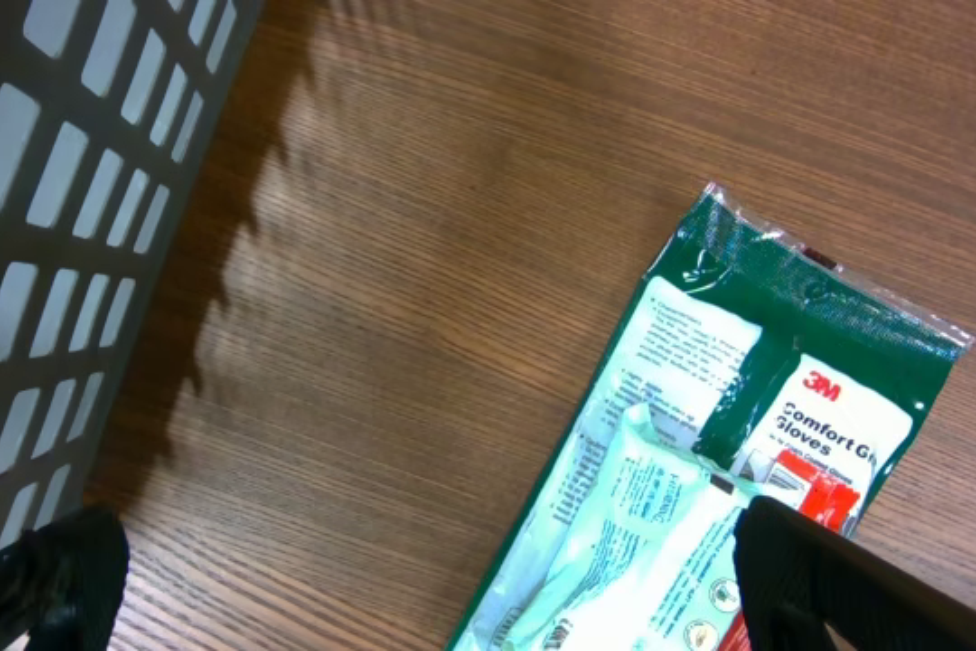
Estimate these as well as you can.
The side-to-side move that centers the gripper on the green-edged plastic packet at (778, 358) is 15.1 centimeters to the right.
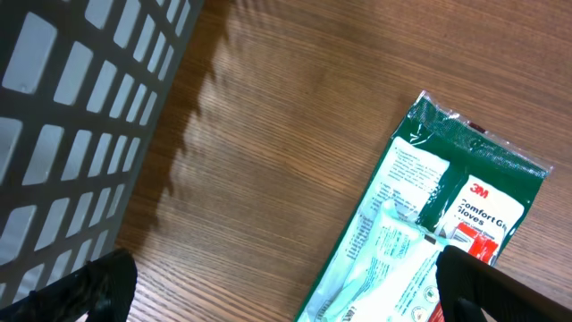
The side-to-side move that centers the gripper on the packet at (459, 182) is 15.2 centimeters to the right.
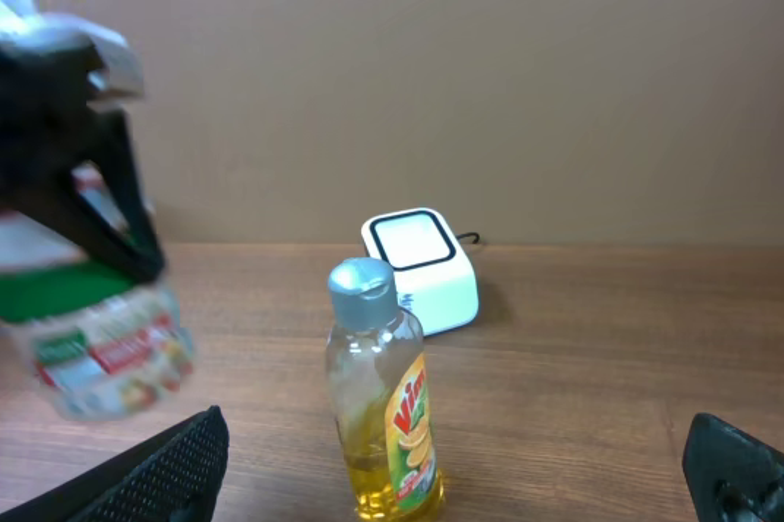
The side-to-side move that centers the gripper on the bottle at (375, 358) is 3.9 centimeters to the left.
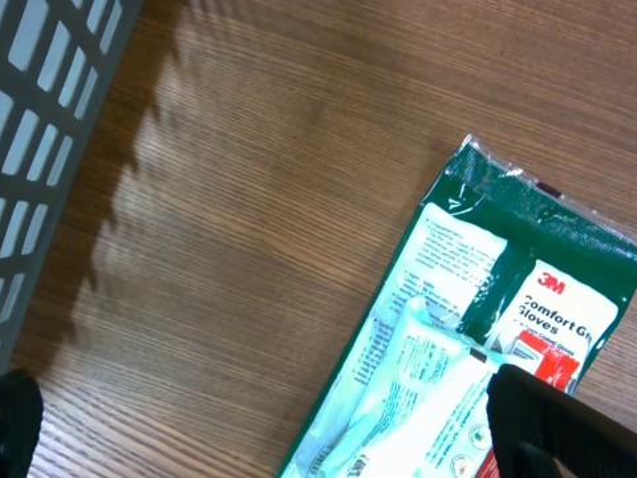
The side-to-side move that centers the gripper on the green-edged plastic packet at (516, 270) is 14.9 centimeters to the right.
